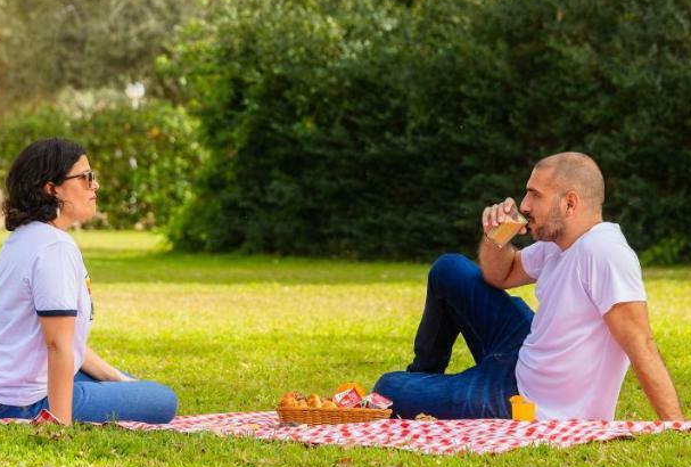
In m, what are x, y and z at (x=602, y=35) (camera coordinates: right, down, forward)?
(3.01, -2.31, 41.81)

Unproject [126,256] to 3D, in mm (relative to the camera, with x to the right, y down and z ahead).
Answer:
(-2919, 312, 47608)

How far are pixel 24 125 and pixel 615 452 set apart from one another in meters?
56.1

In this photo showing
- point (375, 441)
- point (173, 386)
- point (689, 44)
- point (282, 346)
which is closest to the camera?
point (375, 441)

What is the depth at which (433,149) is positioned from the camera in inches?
1714

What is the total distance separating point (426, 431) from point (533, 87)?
2808 cm

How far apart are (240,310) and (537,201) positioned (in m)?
15.7

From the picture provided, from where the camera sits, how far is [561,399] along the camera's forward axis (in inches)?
556

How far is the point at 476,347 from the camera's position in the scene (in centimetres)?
1537

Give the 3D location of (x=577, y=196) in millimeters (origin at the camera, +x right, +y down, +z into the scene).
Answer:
(895, -143, 13770)

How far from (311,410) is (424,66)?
2881 cm

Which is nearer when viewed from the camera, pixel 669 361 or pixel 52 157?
pixel 52 157

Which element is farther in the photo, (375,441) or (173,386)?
(173,386)

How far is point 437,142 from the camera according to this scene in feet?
142

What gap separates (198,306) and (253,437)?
16565mm

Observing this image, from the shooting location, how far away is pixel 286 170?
154ft

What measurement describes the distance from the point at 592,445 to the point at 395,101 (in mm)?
31010

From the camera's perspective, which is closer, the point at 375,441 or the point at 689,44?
the point at 375,441

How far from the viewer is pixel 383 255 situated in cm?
4508

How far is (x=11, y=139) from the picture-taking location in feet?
226

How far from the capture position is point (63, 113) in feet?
227

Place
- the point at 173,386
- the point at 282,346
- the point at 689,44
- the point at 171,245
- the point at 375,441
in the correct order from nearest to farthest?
the point at 375,441
the point at 173,386
the point at 282,346
the point at 689,44
the point at 171,245

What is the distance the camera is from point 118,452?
41.9 feet
